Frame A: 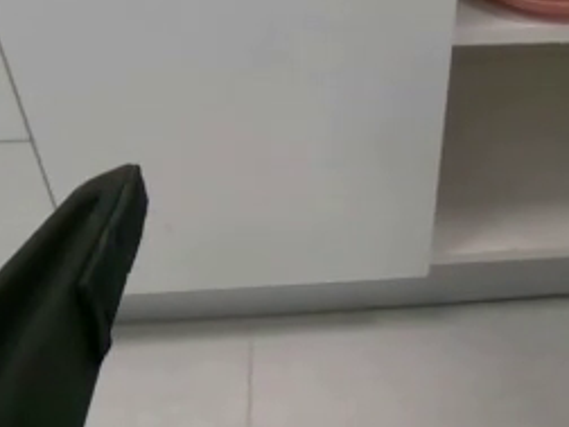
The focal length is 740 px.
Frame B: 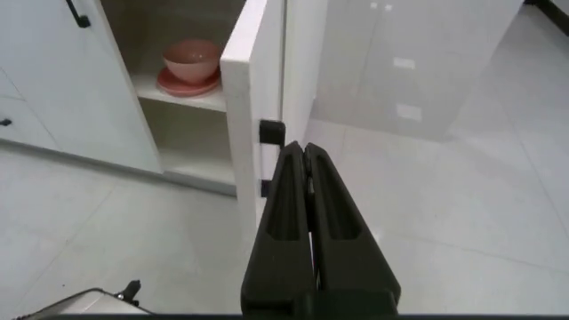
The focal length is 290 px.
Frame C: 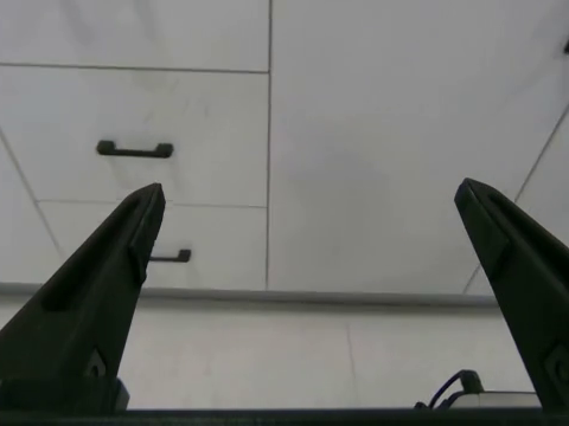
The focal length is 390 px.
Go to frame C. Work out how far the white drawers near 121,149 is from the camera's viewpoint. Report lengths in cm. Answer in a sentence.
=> Measured from the camera, the white drawers near 121,149 are 52.0cm away.
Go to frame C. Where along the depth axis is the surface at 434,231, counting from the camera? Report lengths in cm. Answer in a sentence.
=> The z-distance from the camera to the surface at 434,231 is 63.5cm.
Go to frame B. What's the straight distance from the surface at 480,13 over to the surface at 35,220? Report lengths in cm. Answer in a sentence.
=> A string stretched from the surface at 480,13 to the surface at 35,220 would measure 157.2cm.
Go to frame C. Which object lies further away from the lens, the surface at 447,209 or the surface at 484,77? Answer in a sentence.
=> Of the surface at 447,209 and the surface at 484,77, the camera is farther from the surface at 447,209.
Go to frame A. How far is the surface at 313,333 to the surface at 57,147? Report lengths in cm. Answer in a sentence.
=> Measured point to point, the surface at 313,333 and the surface at 57,147 are 36.7cm apart.
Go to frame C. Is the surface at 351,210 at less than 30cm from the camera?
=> No.
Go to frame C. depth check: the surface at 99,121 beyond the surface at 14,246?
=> No.
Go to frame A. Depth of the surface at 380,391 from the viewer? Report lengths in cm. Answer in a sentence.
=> Looking through the camera, the surface at 380,391 is about 83.4cm away.
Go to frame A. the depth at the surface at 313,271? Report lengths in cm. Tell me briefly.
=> The camera is separated from the surface at 313,271 by 81.1cm.
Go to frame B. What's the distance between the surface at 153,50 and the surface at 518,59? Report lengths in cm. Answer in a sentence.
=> Going straight from the surface at 153,50 to the surface at 518,59 covers 177.0cm.
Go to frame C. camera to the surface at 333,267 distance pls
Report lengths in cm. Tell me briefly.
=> The surface at 333,267 lies at roughly 69.1cm from the camera.
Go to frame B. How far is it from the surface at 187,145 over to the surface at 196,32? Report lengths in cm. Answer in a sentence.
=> Measured in 3D, the distance from the surface at 187,145 to the surface at 196,32 is 37.1cm.
